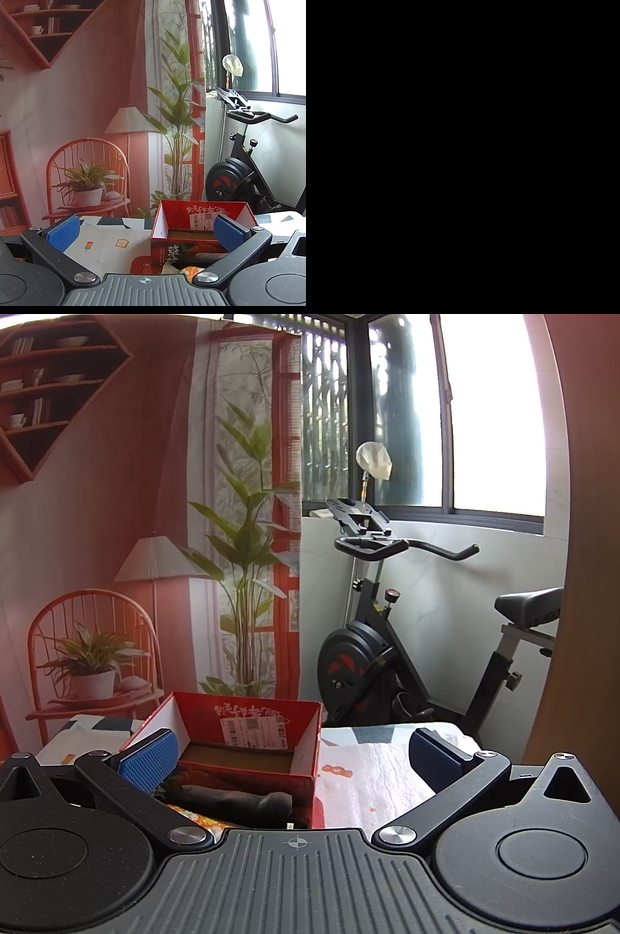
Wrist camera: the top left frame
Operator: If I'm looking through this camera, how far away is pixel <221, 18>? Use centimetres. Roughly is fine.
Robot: It's roughly 168 centimetres from the lens.
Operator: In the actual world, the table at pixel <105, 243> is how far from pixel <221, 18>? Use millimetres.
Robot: Approximately 2133 millimetres.
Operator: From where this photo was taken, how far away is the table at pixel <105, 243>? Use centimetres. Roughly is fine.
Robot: Approximately 66 centimetres.
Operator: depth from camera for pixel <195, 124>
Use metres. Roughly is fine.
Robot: Maybe 1.18 metres.
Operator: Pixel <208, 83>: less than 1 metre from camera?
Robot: No
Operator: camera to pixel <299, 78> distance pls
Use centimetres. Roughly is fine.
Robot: Approximately 120 centimetres.
